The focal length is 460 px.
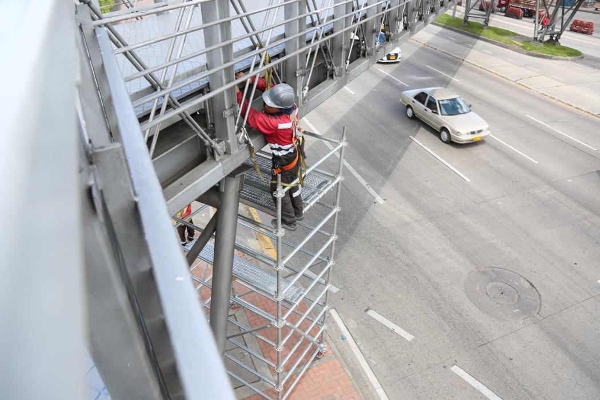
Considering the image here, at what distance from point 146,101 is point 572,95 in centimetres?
2210

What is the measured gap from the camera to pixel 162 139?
4691 millimetres

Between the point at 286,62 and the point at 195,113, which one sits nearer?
the point at 195,113

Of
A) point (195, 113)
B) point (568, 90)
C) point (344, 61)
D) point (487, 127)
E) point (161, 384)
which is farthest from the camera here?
point (568, 90)

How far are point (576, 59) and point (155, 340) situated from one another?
2976 cm

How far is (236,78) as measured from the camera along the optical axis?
5496 millimetres

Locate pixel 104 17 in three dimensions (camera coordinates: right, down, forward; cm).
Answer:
(-157, -146, 366)

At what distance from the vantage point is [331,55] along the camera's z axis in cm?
757

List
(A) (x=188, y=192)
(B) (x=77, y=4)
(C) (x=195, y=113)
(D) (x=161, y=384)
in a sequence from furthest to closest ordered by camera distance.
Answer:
1. (C) (x=195, y=113)
2. (A) (x=188, y=192)
3. (B) (x=77, y=4)
4. (D) (x=161, y=384)

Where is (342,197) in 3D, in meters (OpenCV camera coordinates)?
(1.21, -0.07, 13.13)

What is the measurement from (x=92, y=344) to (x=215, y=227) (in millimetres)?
4455

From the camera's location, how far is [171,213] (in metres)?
4.41

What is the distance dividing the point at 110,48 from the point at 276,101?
238cm

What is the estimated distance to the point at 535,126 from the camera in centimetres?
1758

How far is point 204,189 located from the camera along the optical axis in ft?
14.9

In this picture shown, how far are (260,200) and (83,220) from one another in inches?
196

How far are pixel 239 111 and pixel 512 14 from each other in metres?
37.7

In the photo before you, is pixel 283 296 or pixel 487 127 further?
pixel 487 127

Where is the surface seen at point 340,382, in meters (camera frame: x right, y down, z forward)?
(0.74, 3.34, 8.36)

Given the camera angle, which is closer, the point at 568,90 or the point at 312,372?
the point at 312,372

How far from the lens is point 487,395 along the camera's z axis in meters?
8.15

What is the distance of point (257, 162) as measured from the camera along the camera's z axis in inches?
258

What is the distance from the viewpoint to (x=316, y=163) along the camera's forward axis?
639 centimetres
